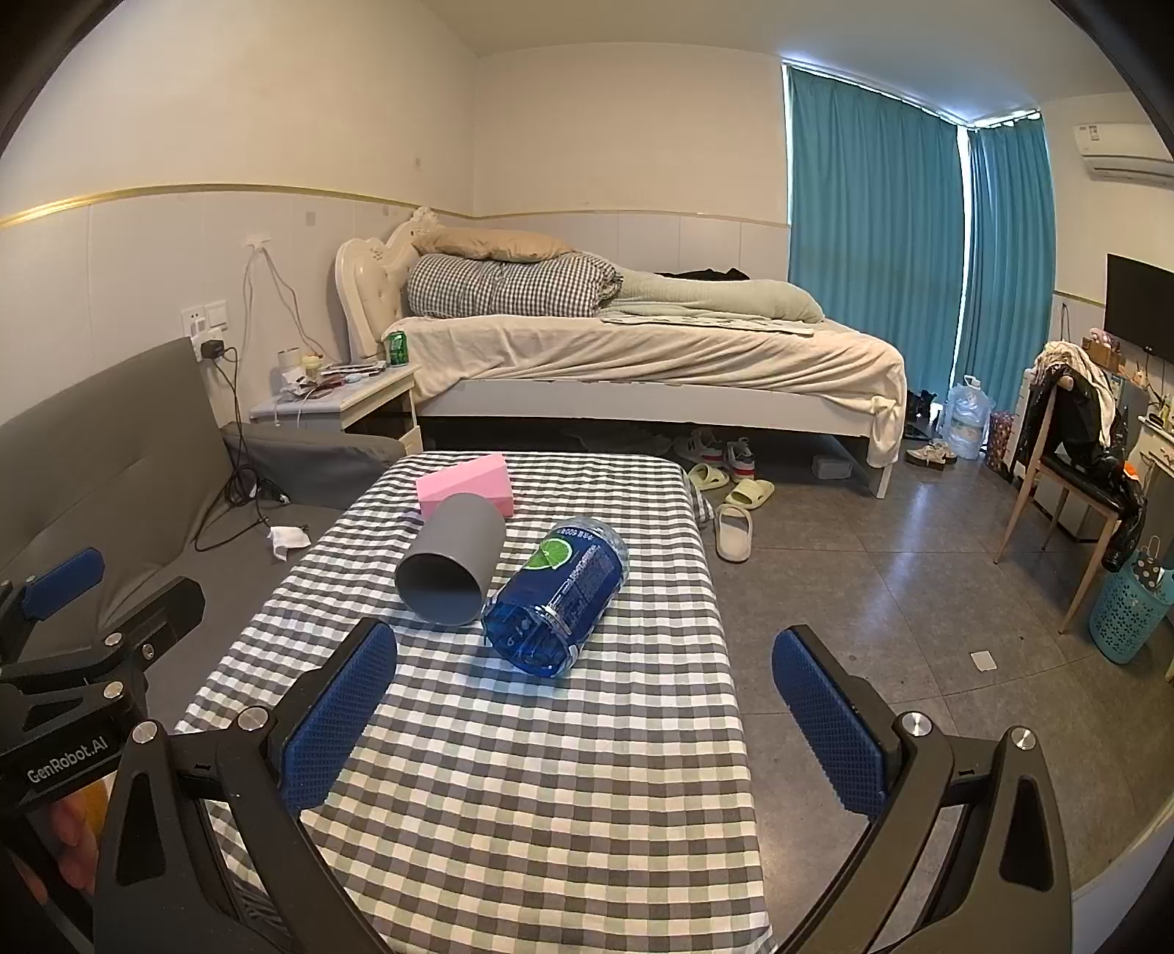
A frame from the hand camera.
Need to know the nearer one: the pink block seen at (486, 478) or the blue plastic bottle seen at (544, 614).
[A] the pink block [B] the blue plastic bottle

[B]

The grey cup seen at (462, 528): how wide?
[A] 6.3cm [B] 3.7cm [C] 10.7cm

[A]

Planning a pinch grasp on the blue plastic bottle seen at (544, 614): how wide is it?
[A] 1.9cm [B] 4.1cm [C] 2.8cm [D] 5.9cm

[D]

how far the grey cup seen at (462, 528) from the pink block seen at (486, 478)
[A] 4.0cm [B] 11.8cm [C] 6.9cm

[B]

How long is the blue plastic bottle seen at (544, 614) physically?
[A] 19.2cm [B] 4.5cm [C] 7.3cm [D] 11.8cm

[D]

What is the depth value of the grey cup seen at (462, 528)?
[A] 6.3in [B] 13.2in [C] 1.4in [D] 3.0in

[B]

